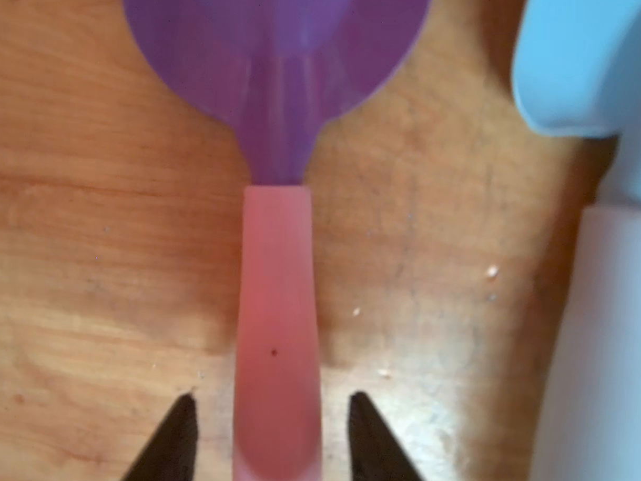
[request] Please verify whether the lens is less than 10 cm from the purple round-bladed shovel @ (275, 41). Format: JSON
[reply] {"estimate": true}
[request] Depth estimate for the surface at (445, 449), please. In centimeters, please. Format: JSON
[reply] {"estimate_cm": 11.9}
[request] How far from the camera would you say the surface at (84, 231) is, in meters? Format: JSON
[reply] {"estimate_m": 0.100}
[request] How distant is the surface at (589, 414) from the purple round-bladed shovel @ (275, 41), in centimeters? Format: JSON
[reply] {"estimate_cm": 11.2}
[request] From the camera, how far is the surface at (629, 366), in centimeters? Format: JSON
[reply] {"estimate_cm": 9.2}
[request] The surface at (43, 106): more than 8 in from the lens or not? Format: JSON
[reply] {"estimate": false}
